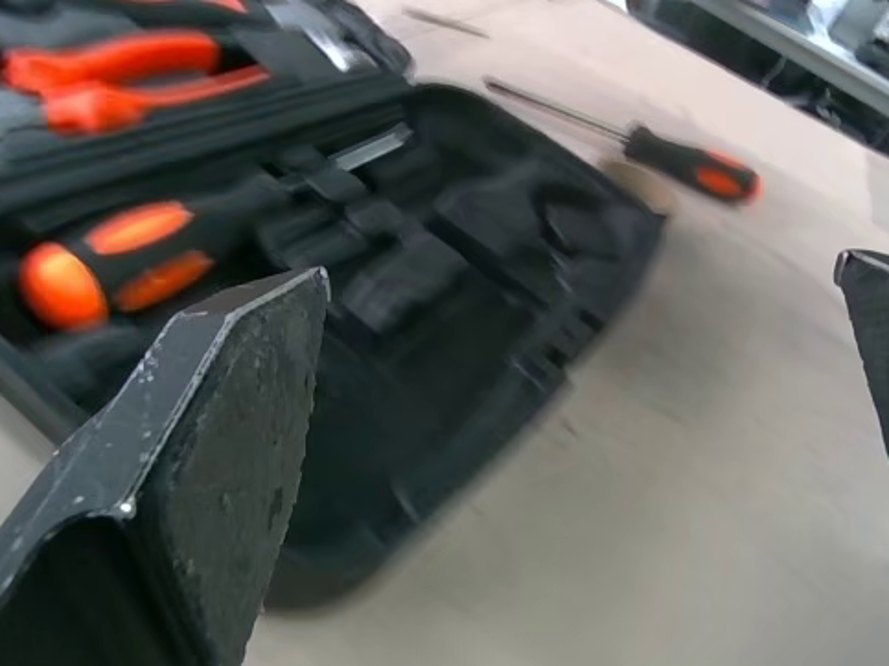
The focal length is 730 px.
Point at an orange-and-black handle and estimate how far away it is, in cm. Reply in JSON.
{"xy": [144, 254], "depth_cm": 19.2}
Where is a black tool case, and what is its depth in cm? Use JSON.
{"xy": [532, 249], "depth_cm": 28.6}
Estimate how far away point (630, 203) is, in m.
0.335
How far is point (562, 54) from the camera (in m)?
0.554
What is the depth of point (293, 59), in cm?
31.9
